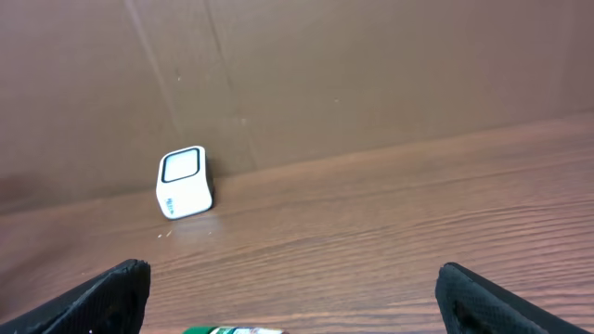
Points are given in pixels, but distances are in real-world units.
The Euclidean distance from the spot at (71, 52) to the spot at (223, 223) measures 46 cm.
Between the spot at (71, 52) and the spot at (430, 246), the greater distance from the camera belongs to the spot at (71, 52).
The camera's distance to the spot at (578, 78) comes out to 53 cm.
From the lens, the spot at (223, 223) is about 49 cm away.
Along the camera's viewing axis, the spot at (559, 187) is 38 cm out.
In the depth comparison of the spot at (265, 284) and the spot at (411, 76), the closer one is the spot at (265, 284).
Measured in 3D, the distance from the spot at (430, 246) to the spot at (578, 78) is 46 cm.
